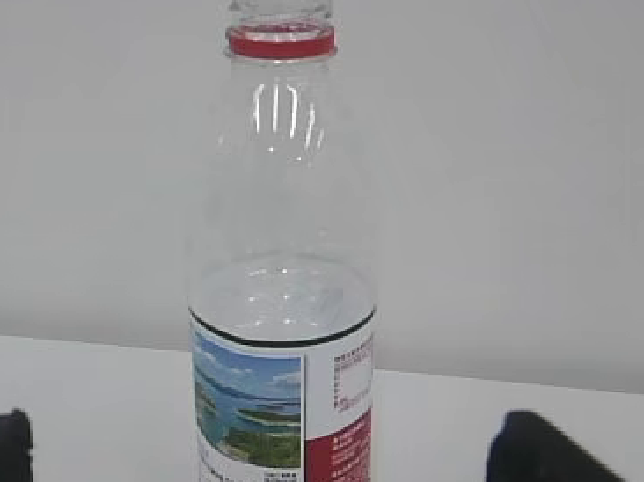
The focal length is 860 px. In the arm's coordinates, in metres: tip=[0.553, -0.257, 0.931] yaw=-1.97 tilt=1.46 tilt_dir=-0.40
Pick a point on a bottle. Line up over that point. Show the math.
Bottle: pixel (287, 350)
Going straight down, the gripper lands: below the image
Error right in the image ~ 0.012 m
Error up in the image ~ 0.121 m
Image right, in the arm's axes = (cos(yaw), sin(yaw)) = (cos(-1.97), sin(-1.97)) = (-0.389, -0.921)
Image up, in the arm's axes = (-sin(yaw), cos(yaw)) = (0.921, -0.389)
Move = error right * image right + error up * image up = 0.012 * (-0.389, -0.921) + 0.121 * (0.921, -0.389) = (0.107, -0.058) m
New position = tip + move = (0.553, -0.257) + (0.107, -0.058) = (0.660, -0.315) m
Distance to move = sqrt(0.107**2 + (-0.058)**2) = 0.122 m
Lined up already (within 0.02 m)? 0.122 >= 0.02, so no
